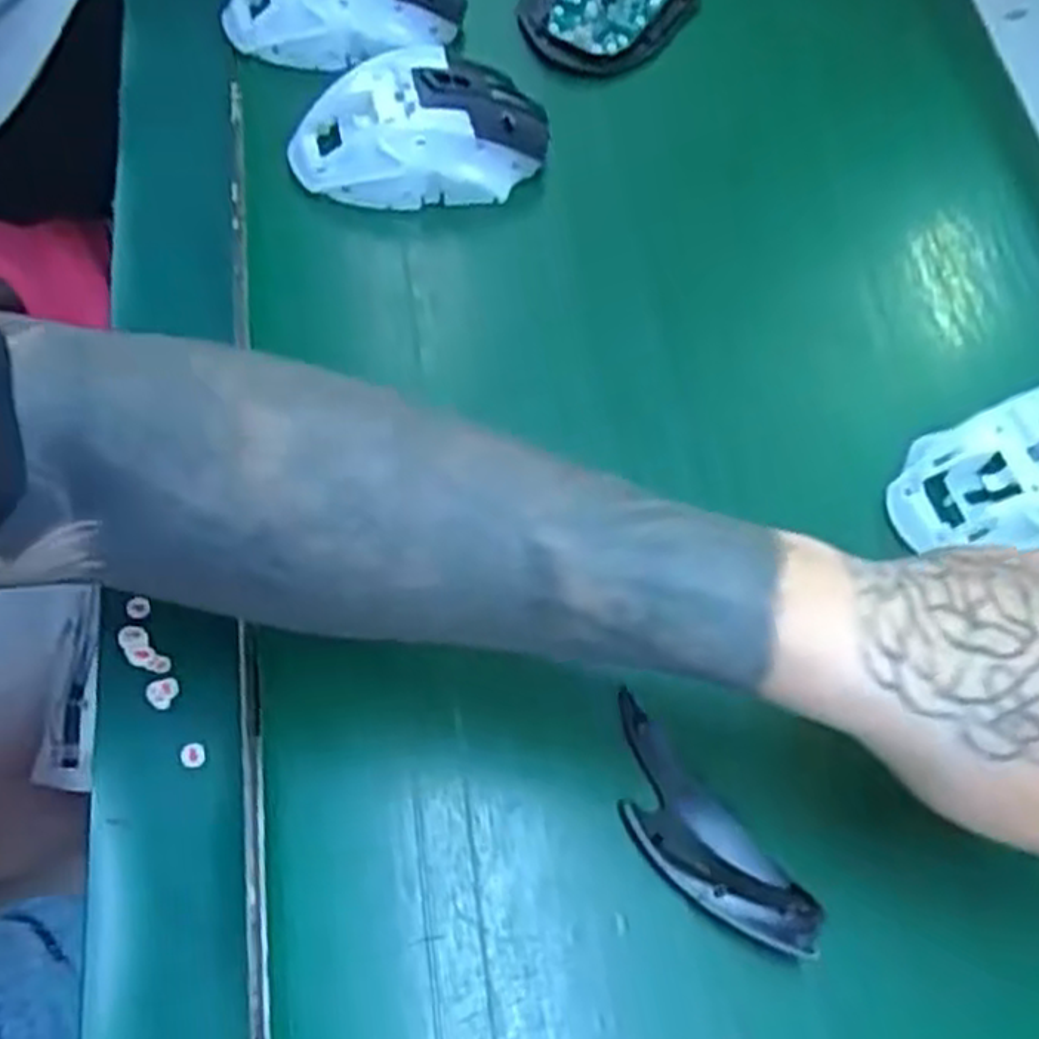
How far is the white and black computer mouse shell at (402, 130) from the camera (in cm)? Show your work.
Opposite edges: (289, 142), (548, 122)
Real size ≈ 11.9 cm
Apparent size = √((548 - 289)² + (142 - 122)²) = 260 px
Focal length ≈ 1020 px
Distance = focal length × real size / apparent size = 1020 × 11.9 / 260 = 46.7 cm
